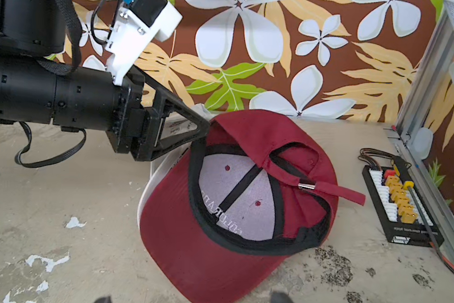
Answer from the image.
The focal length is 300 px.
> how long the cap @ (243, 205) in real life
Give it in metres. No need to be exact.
0.25 metres
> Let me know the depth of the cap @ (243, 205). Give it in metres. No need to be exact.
0.46 metres
